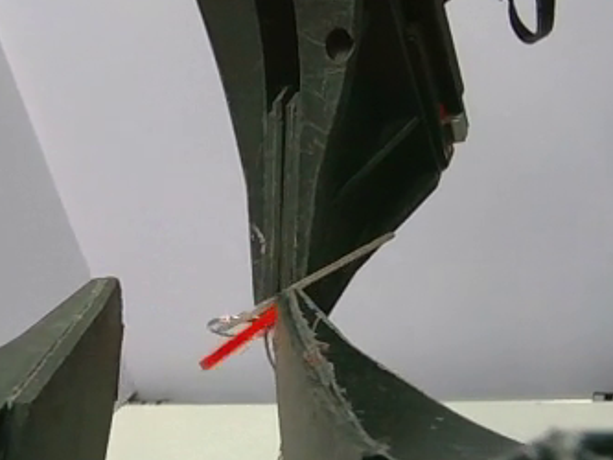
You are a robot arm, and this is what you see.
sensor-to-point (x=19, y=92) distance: 991mm
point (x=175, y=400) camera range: 1104mm
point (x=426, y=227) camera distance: 846mm
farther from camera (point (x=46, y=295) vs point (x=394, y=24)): point (x=46, y=295)
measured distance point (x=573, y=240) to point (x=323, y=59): 638mm
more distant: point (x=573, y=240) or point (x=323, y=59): point (x=573, y=240)
